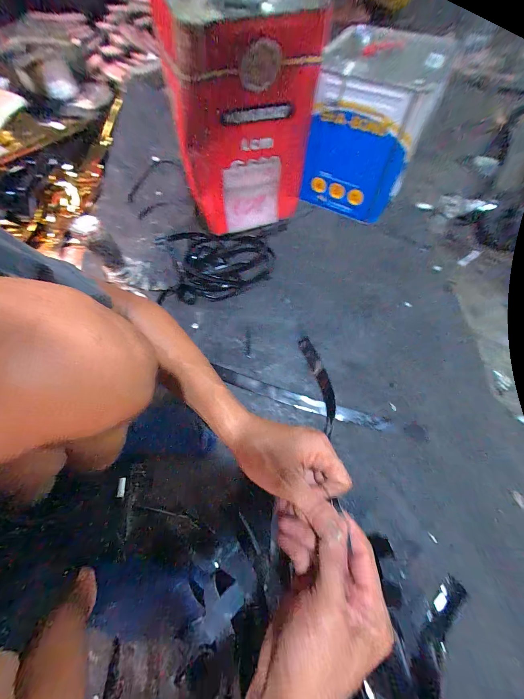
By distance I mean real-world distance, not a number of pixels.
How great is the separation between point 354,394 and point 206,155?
61.3 cm

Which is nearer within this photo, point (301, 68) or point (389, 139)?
point (301, 68)

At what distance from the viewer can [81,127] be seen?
78.1 cm

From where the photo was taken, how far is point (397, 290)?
549 millimetres

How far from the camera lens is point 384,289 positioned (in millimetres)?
548

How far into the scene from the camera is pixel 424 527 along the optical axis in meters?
0.406

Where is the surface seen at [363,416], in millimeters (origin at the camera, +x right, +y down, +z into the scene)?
(196, 129, 481)

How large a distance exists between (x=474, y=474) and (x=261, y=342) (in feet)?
1.480

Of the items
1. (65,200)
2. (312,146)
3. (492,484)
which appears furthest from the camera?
(65,200)

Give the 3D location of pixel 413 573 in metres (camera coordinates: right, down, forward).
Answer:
(0.233, 0.346, 0.385)

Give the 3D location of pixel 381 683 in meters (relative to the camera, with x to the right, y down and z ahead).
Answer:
(0.165, 0.460, 0.344)

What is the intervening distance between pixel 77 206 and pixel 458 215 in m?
0.990

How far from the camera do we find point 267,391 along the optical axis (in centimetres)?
51.9

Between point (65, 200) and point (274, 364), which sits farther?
point (65, 200)

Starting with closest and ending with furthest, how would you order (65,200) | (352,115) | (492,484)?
(492,484) < (352,115) < (65,200)

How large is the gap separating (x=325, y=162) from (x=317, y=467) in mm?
660

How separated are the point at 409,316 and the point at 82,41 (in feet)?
5.355

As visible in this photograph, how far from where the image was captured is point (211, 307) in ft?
1.911

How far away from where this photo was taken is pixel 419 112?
1.530ft

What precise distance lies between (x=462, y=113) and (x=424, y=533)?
91.8cm

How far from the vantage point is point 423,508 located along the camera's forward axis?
41.9cm

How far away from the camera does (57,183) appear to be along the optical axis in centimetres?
62.1

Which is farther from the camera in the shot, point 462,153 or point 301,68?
point 462,153
